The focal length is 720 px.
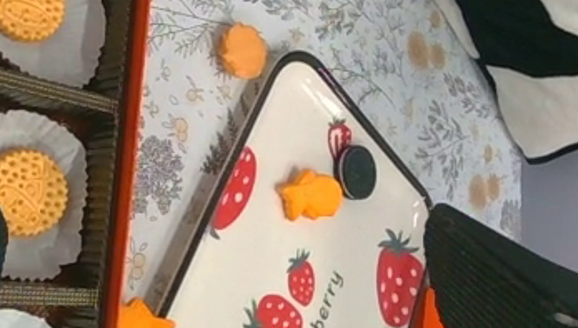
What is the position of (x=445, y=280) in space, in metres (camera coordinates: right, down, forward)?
(0.029, 0.022, 0.138)

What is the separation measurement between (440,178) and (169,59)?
0.37 metres

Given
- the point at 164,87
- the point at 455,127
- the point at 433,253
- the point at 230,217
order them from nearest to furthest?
the point at 433,253
the point at 164,87
the point at 230,217
the point at 455,127

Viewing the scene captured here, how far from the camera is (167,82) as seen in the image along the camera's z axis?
479mm

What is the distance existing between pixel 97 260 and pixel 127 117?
79mm

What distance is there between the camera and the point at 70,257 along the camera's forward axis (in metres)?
0.39

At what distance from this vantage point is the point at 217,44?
518 millimetres

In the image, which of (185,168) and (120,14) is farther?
(185,168)

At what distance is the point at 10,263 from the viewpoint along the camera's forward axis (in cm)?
37.4

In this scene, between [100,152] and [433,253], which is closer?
[433,253]

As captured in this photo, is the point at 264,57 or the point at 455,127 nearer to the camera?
the point at 264,57

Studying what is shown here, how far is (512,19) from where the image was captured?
0.70 meters

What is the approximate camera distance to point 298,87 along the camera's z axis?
0.58m

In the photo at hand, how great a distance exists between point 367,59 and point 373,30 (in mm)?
32

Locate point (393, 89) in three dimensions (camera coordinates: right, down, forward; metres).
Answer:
(0.099, -0.073, 0.697)

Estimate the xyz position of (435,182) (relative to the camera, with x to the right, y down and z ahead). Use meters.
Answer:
(0.146, 0.017, 0.744)

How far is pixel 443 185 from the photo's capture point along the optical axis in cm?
75.5

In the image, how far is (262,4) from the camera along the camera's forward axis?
558 millimetres

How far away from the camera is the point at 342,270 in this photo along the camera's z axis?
0.61m

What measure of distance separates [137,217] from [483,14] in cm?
44.3

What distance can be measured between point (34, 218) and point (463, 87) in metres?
0.55

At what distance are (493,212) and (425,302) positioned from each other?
0.20m

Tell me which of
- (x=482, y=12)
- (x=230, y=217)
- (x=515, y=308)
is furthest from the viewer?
(x=482, y=12)
